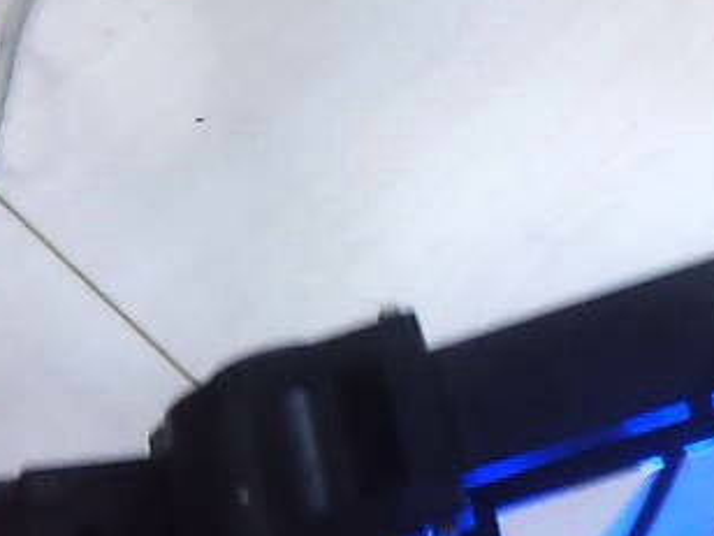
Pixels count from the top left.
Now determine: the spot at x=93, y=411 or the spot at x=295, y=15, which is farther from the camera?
spot at x=295, y=15

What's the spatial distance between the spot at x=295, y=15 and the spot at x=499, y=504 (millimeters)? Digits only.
416

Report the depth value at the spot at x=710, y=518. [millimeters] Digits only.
1293

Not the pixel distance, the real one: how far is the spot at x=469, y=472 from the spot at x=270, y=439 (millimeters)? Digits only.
44

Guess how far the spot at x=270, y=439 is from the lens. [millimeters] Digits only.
233

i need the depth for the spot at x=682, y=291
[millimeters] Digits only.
231

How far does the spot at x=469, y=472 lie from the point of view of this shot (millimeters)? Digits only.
229

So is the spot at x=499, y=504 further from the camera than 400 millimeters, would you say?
No

